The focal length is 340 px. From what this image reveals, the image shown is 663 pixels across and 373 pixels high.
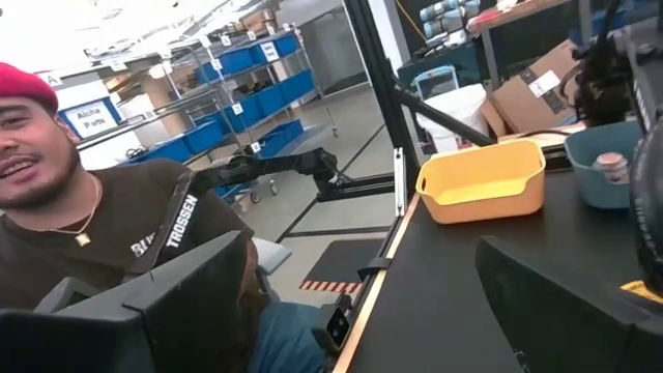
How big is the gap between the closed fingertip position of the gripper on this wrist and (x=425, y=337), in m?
0.36

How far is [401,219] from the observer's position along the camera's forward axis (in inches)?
26.93

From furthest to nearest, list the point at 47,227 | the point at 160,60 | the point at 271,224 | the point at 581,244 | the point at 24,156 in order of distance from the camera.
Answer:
the point at 160,60 > the point at 271,224 > the point at 47,227 > the point at 24,156 > the point at 581,244

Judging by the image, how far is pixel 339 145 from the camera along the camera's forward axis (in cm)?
428.5

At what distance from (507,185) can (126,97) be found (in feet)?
11.84

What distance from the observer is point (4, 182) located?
47.8 cm

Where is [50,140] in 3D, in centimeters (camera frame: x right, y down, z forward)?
(-43.4, -7.3, 50.9)

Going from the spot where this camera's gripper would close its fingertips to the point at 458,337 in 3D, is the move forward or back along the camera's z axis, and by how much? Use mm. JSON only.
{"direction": "forward", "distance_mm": 286}

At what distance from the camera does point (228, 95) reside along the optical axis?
3.58m

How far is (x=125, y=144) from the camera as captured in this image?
3.13 m

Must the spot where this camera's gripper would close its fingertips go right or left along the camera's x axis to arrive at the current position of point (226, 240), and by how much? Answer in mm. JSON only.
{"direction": "left", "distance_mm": 41}

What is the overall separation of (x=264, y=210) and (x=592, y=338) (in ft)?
11.49

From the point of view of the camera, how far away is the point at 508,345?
364 mm

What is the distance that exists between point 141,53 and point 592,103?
4.05 m

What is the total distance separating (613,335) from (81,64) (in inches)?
158.74

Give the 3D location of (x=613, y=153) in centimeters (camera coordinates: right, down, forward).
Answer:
(42.1, -5.1, 49.7)

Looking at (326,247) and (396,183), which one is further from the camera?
(326,247)

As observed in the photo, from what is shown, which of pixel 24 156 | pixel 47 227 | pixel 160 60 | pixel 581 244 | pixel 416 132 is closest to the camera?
pixel 581 244

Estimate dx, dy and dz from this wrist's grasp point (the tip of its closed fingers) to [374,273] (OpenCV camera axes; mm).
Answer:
(60, 124, 453)

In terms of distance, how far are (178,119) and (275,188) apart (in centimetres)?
124.5

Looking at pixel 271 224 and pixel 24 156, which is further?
pixel 271 224

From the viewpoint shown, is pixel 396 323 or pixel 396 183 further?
pixel 396 183

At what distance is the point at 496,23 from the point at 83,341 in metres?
2.84

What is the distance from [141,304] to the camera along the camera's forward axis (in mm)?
60

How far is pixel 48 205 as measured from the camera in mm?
528

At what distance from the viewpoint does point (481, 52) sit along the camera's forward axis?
8.071 feet

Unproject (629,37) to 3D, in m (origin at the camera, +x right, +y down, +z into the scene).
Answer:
(0.256, -0.129, 0.286)
